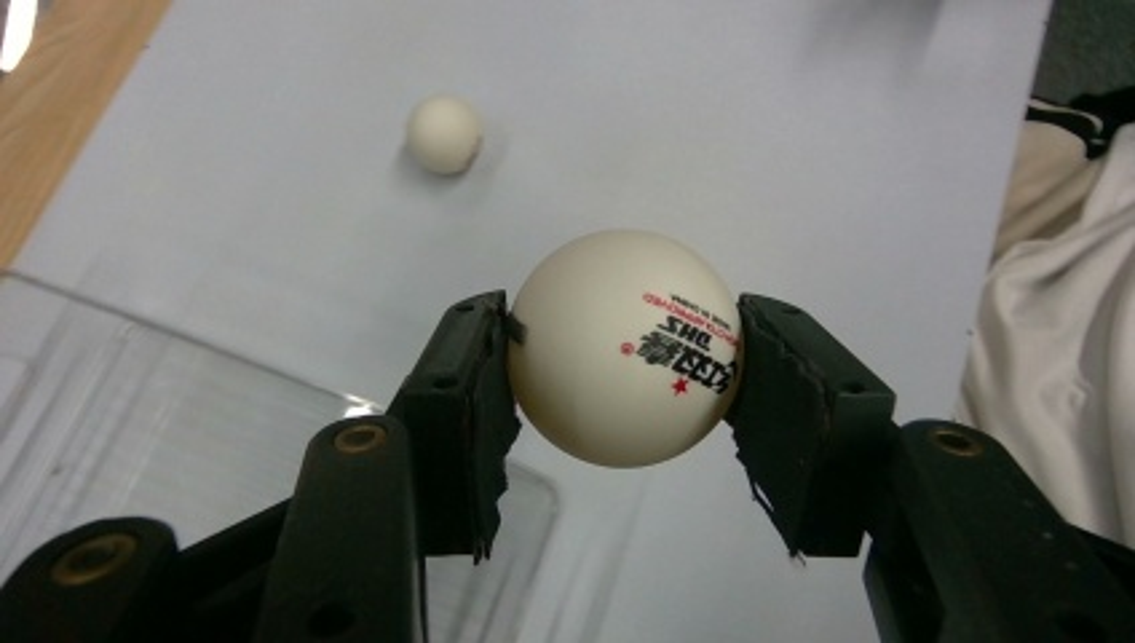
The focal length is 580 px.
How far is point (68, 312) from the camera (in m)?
0.31
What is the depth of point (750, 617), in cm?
27.4
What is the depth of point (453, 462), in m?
0.07
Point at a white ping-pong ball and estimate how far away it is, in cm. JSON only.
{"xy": [625, 354], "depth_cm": 8.4}
